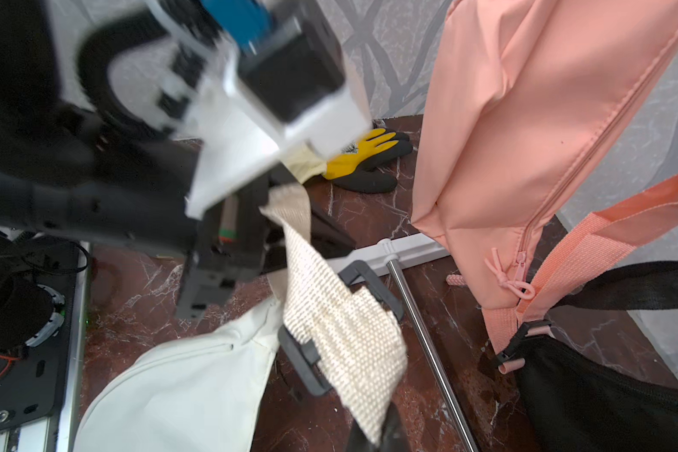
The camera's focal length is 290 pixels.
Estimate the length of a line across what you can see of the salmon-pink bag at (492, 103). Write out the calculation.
Real size ≈ 13.3 cm
Edge pixels: (434, 69), (596, 164)
Size in the image = √((596 - 434)² + (164 - 69)²) = 188 px
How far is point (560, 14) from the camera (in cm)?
15.6
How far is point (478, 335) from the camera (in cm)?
39.3
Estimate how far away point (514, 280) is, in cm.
28.8
